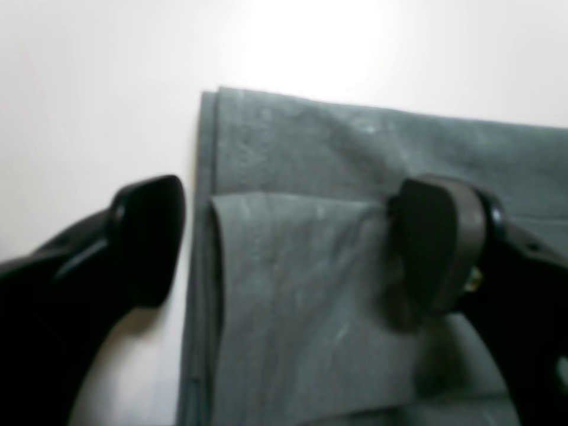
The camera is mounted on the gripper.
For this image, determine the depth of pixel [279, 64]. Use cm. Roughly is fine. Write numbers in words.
Twelve centimetres.

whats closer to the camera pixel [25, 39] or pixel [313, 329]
Pixel [313, 329].

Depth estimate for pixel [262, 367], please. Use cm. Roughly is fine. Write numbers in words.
Nine centimetres.

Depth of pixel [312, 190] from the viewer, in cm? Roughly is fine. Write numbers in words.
Ten centimetres.

